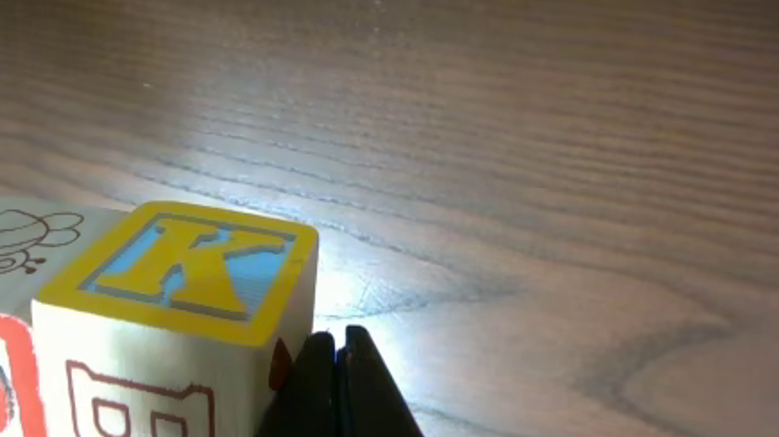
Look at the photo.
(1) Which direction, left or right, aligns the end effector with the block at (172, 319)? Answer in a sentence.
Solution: It's left for the block at (172, 319).
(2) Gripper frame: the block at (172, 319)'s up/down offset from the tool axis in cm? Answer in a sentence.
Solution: Jog 2.1cm up.
